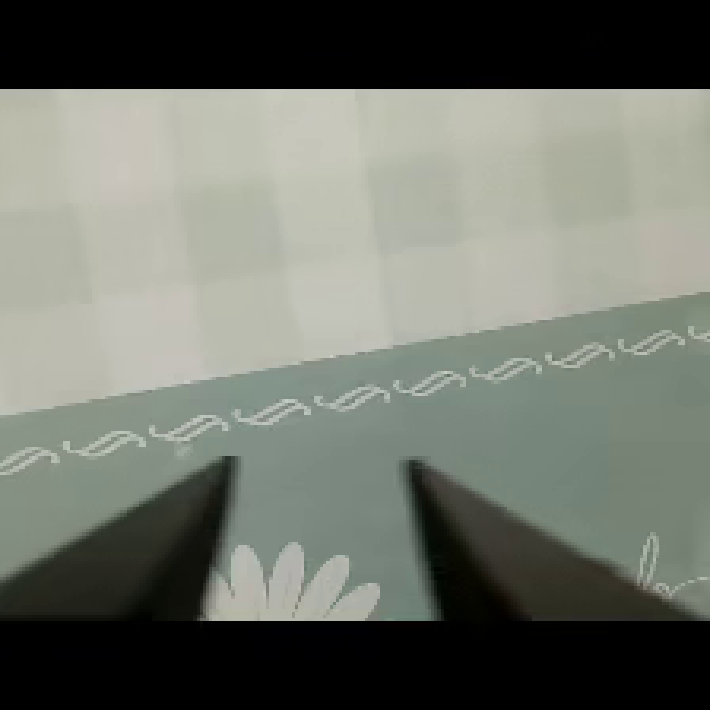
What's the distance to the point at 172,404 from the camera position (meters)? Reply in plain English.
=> 0.317 metres from the camera.
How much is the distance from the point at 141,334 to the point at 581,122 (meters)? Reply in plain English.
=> Roughly 0.214 metres.
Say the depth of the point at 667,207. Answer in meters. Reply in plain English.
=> Roughly 0.348 metres.
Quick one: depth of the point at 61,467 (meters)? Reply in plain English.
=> Roughly 0.312 metres.
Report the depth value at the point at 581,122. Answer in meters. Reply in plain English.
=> Maybe 0.339 metres.
